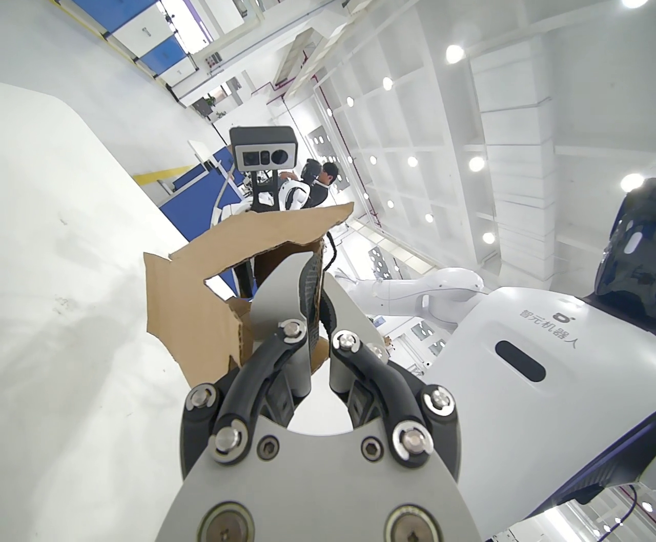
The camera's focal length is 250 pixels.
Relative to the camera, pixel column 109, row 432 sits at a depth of 22 cm.
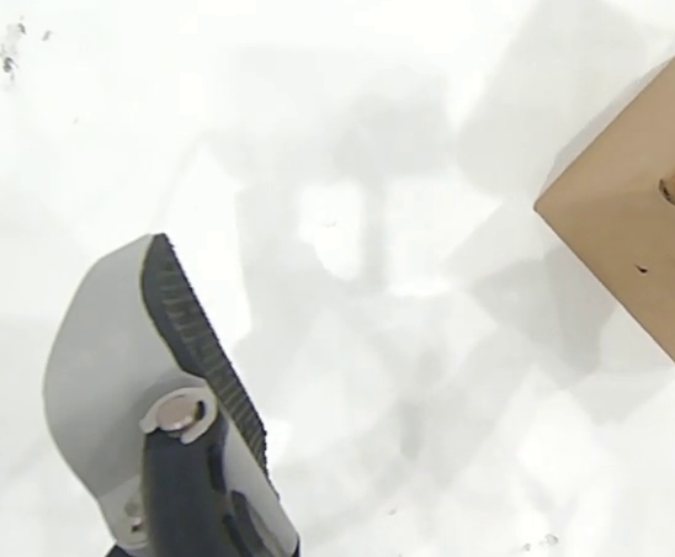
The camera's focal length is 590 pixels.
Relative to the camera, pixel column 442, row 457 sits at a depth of 19 cm.
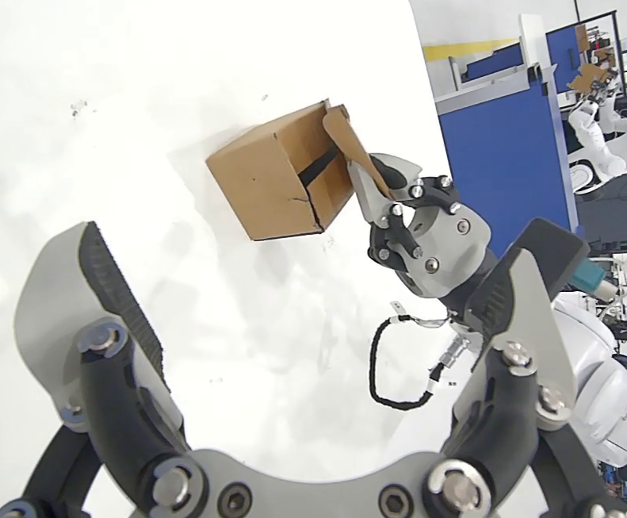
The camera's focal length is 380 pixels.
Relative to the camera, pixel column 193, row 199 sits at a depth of 30 cm.
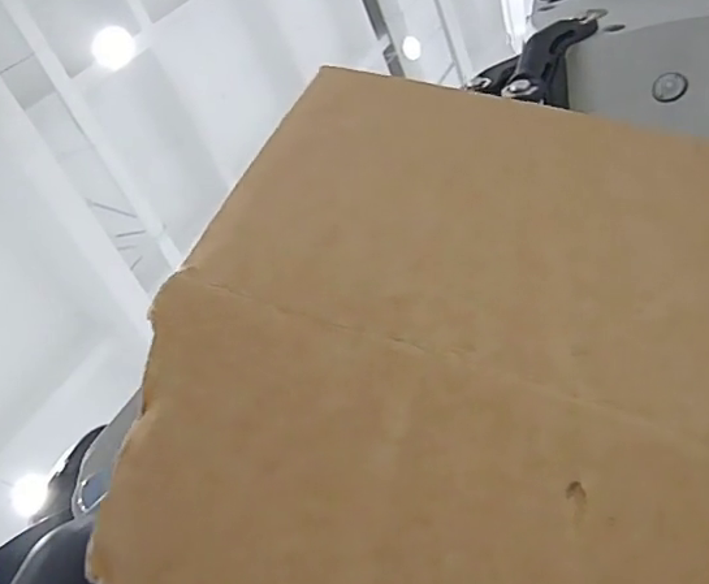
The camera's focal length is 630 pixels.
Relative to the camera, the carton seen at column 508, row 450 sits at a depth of 7 cm.
